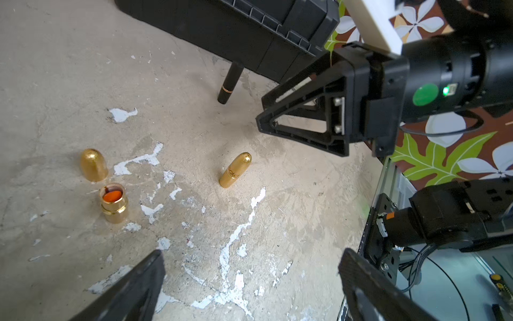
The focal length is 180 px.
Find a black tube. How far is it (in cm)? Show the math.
Position in the image: (236, 68)
Endpoints: (221, 103), (239, 63)
Apparent size = √((239 - 221)² + (103 - 63)²) = 44 px
Real size ≈ 7.5 cm
Depth = focal length × real size / apparent size = 180 × 7.5 / 44 = 30.7 cm
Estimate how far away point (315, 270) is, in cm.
26.7
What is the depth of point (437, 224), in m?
0.288
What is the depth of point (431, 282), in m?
0.389
